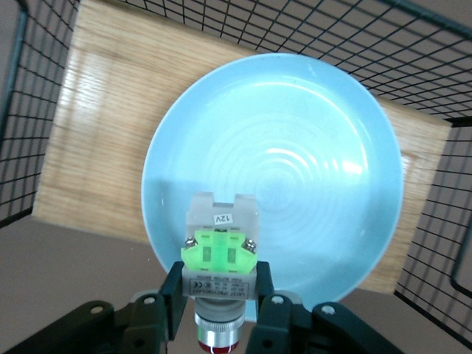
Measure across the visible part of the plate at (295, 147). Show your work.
Physical size ≈ 18.3 cm
Edge pixels: (152, 141), (400, 207)
Size in the image = √((400 - 152)² + (207 - 141)²) = 257 px
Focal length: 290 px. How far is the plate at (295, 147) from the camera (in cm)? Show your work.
Depth = focal length · physical size / size in the image = 290 · 18.3 / 257 = 20.6 cm
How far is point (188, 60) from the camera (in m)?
0.190
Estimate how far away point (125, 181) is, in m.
0.196
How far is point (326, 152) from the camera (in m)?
0.208
